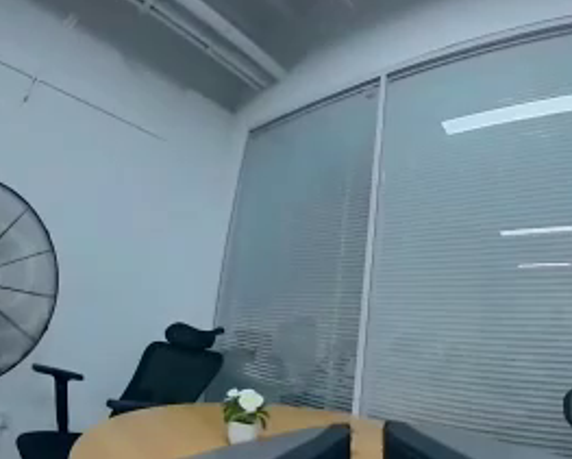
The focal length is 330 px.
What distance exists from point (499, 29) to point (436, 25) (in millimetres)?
375

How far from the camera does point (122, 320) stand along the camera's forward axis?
6.009 feet

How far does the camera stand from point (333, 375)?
132.9cm

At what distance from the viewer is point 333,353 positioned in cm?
136.5

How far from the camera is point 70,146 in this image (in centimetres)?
180.7

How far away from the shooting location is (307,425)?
39.66 inches

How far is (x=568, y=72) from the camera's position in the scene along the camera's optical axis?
968 millimetres

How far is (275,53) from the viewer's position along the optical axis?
8.472ft

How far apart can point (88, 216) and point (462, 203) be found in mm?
1920

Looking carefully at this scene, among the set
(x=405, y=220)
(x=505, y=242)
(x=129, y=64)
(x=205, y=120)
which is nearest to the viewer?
(x=505, y=242)

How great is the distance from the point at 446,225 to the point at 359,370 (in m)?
0.687

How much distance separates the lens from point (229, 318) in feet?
6.388

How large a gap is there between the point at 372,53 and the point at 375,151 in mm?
722

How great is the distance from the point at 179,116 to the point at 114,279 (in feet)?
3.892

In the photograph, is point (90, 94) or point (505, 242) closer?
point (505, 242)

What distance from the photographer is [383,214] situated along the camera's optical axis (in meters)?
1.396

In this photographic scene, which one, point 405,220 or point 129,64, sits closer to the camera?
point 405,220

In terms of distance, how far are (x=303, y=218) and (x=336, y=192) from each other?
23.1cm

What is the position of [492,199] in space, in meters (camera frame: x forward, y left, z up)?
(1.066, -0.761, 0.132)

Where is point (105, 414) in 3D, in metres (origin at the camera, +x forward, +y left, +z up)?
(1.637, 1.058, -0.987)

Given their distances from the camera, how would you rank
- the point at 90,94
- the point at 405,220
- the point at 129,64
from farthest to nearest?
1. the point at 129,64
2. the point at 90,94
3. the point at 405,220

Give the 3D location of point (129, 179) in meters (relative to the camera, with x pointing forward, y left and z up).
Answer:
(2.020, 0.963, 0.312)

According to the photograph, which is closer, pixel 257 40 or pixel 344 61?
pixel 344 61
